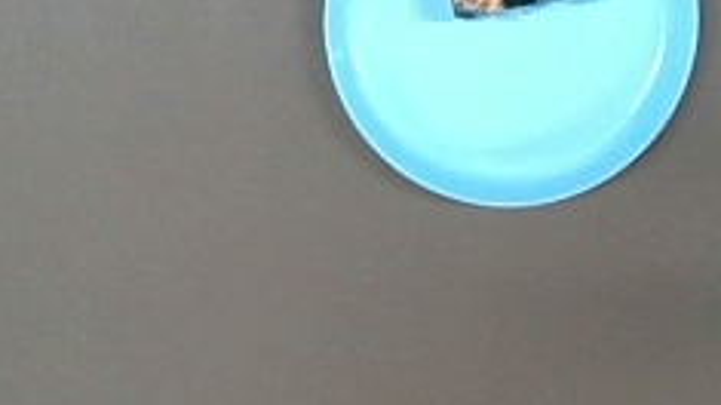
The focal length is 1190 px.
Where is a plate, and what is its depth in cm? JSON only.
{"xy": [513, 108], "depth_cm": 60.7}
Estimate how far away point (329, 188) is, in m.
0.62
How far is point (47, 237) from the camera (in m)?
0.64
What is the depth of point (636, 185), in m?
0.62
